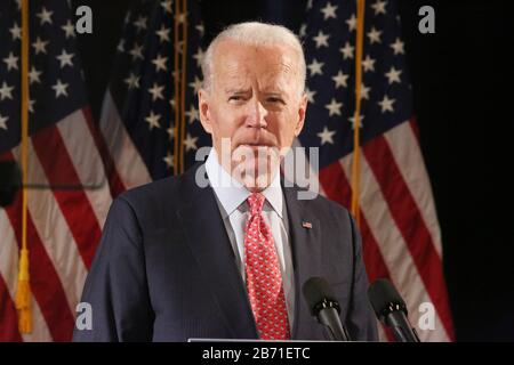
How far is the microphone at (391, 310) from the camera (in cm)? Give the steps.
Opposite edges: (377, 278), (404, 342)
Actual size parallel to the image plane ≈ 13.7 cm
Size in pixels = √((404 - 377)² + (342 - 278)²) = 69 px
Focal length ≈ 1690 px
Depth = focal length · actual size / size in pixels = 1690 · 13.7 / 69 = 335.6 cm
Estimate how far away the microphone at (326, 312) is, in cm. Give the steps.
Opposite edges: (311, 277), (340, 340)
Actual size parallel to the image plane ≈ 14.0 cm
Size in pixels = √((340 - 311)² + (340 - 277)²) = 69 px
Depth = focal length · actual size / size in pixels = 1690 · 14.0 / 69 = 342.9 cm
